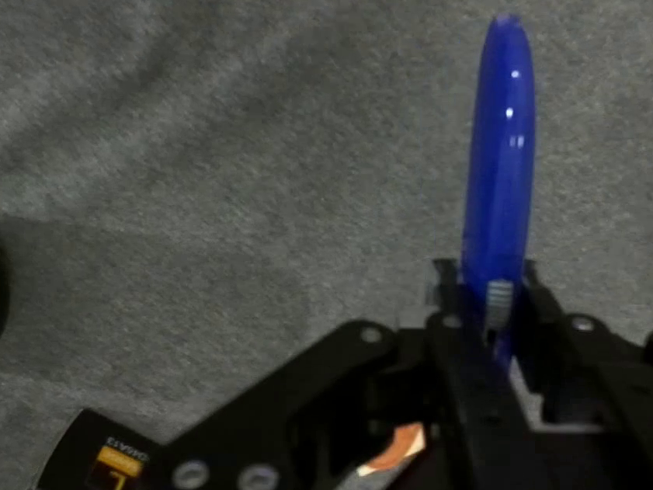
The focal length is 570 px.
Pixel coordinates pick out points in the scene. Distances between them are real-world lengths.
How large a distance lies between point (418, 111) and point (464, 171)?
1.44 inches

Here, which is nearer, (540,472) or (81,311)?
(540,472)

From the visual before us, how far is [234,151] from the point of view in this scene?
264 mm

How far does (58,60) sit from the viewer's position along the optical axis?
249 millimetres

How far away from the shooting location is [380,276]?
0.940ft

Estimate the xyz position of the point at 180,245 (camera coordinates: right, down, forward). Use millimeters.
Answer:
(-68, 0, 279)

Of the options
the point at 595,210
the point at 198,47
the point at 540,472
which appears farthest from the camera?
the point at 595,210

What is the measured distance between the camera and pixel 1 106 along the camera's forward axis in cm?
25.4

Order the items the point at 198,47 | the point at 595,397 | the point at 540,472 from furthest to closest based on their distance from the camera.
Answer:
the point at 198,47
the point at 595,397
the point at 540,472

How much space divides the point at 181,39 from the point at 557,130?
0.575ft

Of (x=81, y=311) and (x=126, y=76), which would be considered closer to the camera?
(x=126, y=76)

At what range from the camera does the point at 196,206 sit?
27.2 cm

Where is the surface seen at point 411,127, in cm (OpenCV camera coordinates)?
(3.9, -5.5, 26.2)

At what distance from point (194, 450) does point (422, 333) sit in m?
0.060

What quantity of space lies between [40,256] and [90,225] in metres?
0.028

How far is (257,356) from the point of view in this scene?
0.300 metres

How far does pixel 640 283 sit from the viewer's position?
0.292 m

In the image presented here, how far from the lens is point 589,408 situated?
103 millimetres

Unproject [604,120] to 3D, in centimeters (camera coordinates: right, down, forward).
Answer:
(13.4, -6.0, 26.3)

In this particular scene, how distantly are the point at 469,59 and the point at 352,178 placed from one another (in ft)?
0.250

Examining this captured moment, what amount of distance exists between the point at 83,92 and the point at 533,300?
8.15 inches

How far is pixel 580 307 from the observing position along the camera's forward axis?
29.5cm

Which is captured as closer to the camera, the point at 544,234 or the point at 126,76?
the point at 126,76
